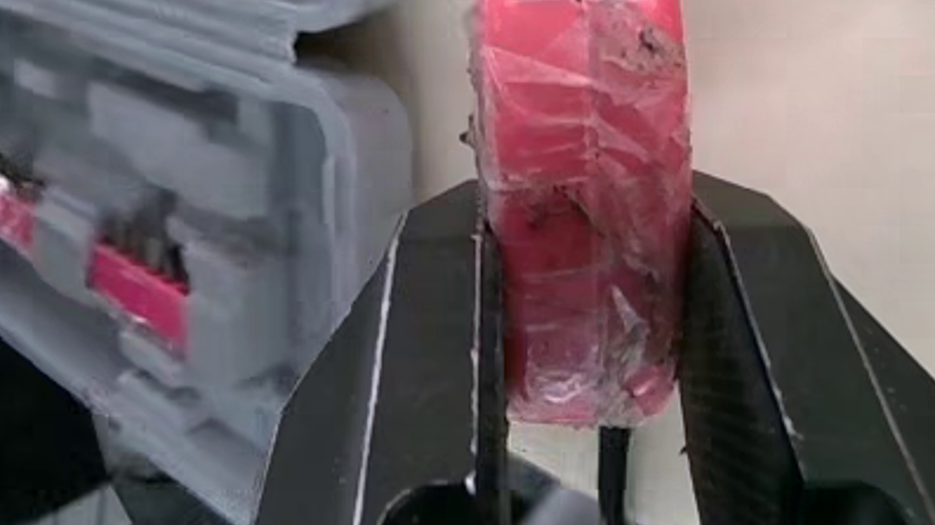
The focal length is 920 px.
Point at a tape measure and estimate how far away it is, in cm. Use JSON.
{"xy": [585, 125], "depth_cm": 7.6}
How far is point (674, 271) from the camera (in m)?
0.080
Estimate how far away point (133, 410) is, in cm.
24.7
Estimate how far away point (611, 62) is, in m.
0.076
